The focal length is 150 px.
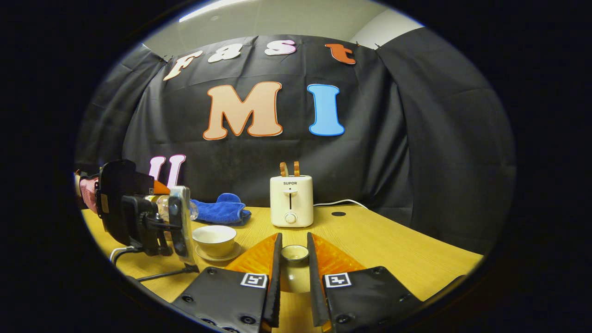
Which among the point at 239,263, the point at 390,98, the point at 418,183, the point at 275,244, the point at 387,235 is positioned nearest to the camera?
the point at 239,263

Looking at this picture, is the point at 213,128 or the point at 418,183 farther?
the point at 213,128

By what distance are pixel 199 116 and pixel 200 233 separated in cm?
67.0

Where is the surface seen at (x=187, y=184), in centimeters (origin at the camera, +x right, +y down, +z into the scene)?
(-57.3, 8.5, 62.3)

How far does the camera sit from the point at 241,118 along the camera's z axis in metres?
0.623

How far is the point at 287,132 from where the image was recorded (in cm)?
64.8

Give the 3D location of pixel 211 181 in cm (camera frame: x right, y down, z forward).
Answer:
(-42.1, 6.2, 64.5)

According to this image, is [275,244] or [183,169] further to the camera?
[183,169]

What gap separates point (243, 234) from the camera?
1.156 feet

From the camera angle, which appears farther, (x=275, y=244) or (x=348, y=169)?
(x=348, y=169)

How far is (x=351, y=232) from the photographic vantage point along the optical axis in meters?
0.345

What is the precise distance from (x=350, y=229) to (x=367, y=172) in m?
0.366

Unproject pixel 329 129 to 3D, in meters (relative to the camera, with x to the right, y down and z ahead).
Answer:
(0.149, -0.209, 0.646)

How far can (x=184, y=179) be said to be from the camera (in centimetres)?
61.8

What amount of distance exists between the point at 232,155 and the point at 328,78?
0.670m

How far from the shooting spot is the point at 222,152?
0.637 metres

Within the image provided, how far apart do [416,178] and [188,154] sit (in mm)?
1109

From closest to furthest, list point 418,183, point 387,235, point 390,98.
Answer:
1. point 387,235
2. point 418,183
3. point 390,98

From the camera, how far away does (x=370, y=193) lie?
0.638 metres

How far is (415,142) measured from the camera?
52.1cm

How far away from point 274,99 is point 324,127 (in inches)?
11.16

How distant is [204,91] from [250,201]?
725 mm

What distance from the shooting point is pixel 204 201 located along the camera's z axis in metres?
0.650
